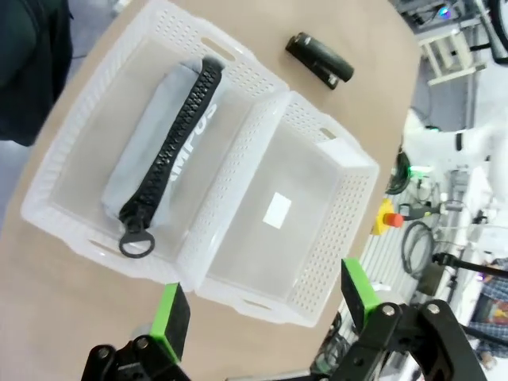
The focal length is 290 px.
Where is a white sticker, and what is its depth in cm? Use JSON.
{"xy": [278, 210], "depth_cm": 45.0}
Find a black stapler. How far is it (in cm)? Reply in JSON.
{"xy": [330, 67], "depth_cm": 43.6}
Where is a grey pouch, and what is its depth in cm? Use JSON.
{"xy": [184, 83], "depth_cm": 33.7}
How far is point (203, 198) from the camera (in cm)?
39.0
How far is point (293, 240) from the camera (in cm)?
46.8
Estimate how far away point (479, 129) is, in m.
0.576
